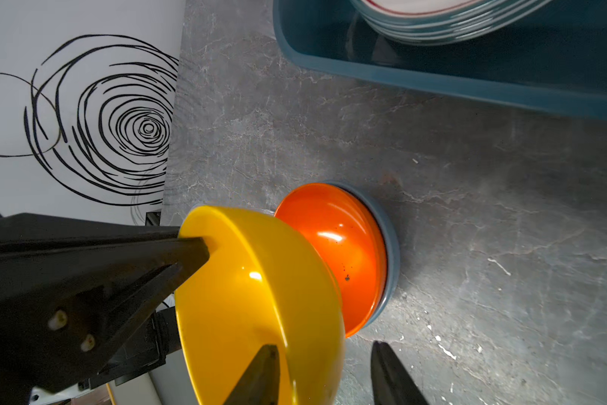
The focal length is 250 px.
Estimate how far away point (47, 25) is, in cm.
39.8
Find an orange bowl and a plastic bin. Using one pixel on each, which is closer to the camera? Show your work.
Orange bowl: pixel (322, 211), depth ≈ 20.4 cm
Plastic bin: pixel (595, 56), depth ≈ 13.7 cm
Depths: 13.7 < 20.4
Answer: plastic bin
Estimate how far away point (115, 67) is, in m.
0.469
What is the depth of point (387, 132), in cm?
21.9
